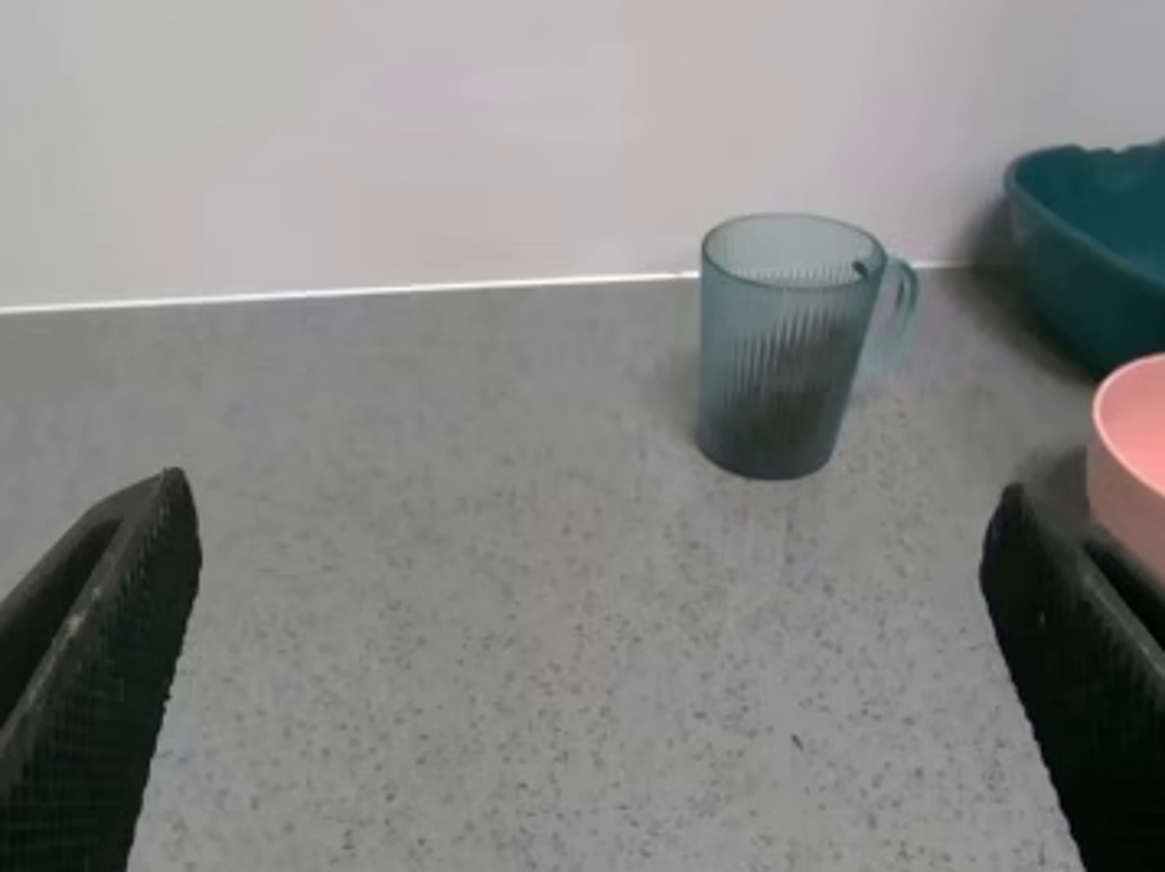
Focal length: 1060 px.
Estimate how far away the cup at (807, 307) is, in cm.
51.8
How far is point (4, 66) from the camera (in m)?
0.613
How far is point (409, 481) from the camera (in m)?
0.541
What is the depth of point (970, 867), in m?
0.356
